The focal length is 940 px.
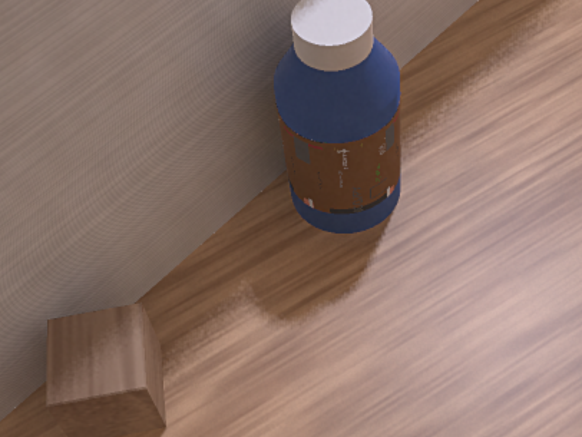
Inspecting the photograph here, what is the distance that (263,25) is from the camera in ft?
1.195

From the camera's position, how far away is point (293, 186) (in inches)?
16.10

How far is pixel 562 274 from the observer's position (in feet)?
1.287

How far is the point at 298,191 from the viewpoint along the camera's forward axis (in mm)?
405

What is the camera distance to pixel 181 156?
0.372 metres

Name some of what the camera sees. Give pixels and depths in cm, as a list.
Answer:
- cube [105, 374]: 34.6 cm
- bottle [340, 115]: 35.3 cm

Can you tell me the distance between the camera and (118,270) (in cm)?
38.3

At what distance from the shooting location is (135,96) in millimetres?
332
